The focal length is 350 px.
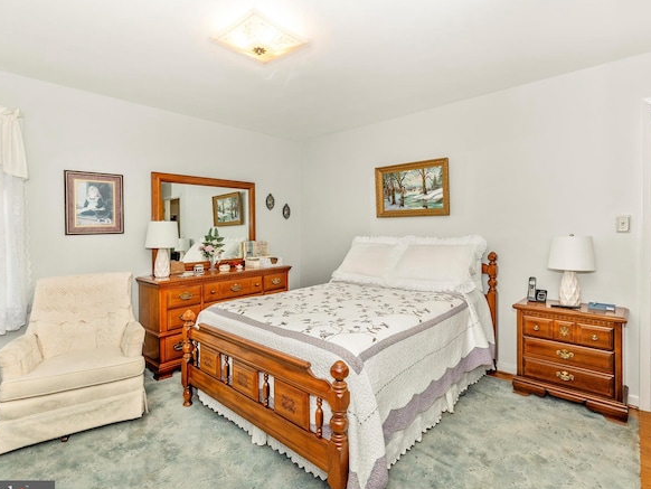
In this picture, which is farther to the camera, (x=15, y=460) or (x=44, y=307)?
(x=44, y=307)

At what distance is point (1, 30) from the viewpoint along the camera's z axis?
220cm

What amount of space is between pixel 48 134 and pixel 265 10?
2281mm

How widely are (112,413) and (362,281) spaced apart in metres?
2.27

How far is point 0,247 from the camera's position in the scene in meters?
2.71

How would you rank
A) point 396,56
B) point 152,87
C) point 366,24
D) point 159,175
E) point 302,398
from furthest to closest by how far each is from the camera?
point 159,175
point 152,87
point 396,56
point 366,24
point 302,398

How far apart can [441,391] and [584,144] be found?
2265mm

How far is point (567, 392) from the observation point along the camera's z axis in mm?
2635

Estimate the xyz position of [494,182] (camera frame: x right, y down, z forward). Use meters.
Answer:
(1.60, -0.58, 3.33)

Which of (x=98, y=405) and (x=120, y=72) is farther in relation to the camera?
(x=120, y=72)

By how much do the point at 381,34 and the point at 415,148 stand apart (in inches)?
68.8

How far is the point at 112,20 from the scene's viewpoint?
82.5 inches

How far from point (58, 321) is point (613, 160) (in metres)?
4.43

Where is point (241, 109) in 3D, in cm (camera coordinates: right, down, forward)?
(-88, -141, 368)

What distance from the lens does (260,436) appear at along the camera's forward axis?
86.0 inches

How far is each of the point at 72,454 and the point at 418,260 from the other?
286 centimetres

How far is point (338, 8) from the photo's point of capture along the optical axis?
6.51 feet

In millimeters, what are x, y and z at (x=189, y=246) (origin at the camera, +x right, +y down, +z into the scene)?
(-1496, 24, 3909)

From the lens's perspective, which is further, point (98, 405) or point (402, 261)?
point (402, 261)

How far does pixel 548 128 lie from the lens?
3.01 meters

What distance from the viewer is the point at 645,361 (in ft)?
8.58

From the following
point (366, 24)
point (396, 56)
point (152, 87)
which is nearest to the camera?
point (366, 24)

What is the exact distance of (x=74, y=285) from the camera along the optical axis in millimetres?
2827
